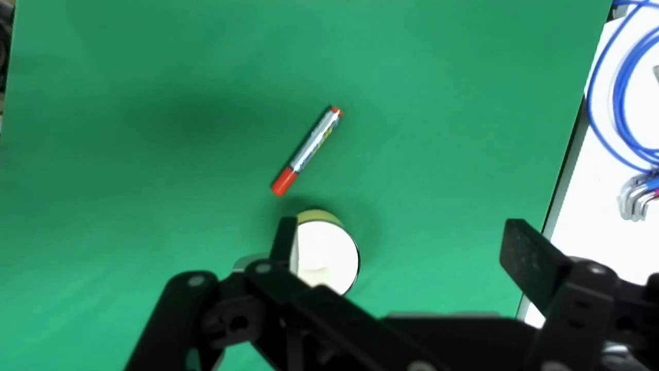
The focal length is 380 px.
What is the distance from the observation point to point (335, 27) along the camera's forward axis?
1.497ft

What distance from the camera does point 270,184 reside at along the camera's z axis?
47.8 cm

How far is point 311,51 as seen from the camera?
458 mm

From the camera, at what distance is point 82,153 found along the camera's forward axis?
45.5 centimetres

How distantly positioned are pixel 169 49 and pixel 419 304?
45.4cm

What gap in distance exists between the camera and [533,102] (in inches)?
19.36

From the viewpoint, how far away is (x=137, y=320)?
49.5 cm

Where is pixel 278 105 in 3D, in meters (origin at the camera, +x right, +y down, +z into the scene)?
(-0.066, -0.100, 0.464)

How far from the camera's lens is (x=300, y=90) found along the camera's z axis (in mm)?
464

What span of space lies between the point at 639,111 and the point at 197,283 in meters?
0.618

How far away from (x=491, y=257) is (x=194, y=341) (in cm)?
50.1

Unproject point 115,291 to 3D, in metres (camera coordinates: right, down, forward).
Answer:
(-0.279, 0.135, 0.487)

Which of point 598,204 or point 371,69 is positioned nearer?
point 371,69

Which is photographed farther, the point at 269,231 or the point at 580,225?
the point at 580,225

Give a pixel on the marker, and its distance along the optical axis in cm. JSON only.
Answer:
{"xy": [307, 150], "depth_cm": 46.1}

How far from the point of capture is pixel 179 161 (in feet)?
1.524

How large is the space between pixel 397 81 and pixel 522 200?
233mm

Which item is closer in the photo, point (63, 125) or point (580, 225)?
point (63, 125)

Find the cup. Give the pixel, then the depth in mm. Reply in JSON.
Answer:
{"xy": [327, 254], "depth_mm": 408}
